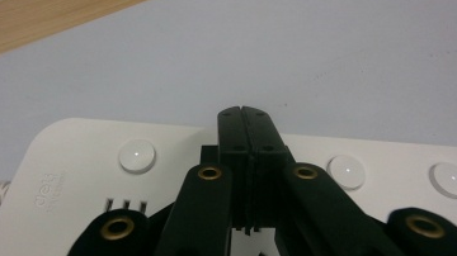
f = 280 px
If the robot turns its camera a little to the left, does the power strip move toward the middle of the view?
yes

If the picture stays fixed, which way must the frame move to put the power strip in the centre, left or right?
left

